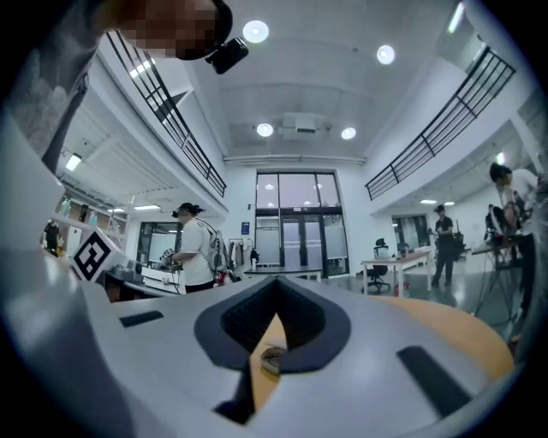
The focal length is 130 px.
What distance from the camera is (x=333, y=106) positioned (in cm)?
318.0

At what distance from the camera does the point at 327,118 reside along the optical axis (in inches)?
142.67

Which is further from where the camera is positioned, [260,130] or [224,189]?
[224,189]

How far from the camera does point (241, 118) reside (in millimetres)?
3756

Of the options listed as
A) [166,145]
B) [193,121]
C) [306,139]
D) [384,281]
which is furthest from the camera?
[306,139]

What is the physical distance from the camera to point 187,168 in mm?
2430

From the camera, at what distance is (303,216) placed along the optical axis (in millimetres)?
4885

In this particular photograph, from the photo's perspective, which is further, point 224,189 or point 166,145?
point 224,189

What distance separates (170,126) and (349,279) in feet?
20.614

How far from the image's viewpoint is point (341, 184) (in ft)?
15.892

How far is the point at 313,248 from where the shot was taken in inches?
178.56

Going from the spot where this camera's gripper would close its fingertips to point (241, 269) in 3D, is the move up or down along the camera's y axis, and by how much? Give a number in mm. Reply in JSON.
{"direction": "down", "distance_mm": 1785}

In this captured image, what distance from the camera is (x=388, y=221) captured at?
4.189 m

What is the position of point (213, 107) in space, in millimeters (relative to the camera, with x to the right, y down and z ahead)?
(-1920, -3329, 3088)

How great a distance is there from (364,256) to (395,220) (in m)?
2.176

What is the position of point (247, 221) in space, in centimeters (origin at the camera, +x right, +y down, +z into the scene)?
(-105.1, 25.1, 468.8)

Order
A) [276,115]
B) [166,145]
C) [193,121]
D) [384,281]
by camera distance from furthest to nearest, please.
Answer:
1. [276,115]
2. [193,121]
3. [384,281]
4. [166,145]

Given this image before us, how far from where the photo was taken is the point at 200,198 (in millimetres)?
3225

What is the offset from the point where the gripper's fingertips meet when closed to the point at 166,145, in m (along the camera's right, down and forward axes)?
(-1.948, -1.285, 1.632)

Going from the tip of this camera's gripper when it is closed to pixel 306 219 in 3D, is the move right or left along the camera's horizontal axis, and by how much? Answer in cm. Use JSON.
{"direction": "right", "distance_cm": 118.2}

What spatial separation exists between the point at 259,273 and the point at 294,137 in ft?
15.450

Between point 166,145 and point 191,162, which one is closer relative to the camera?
point 166,145

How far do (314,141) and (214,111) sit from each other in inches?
148.44

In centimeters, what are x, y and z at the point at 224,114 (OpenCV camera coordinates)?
(-171.3, -339.1, 354.5)

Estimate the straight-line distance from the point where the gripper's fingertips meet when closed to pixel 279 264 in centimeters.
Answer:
456.9

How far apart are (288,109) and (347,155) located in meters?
3.162

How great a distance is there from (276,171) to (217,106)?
10.753 ft
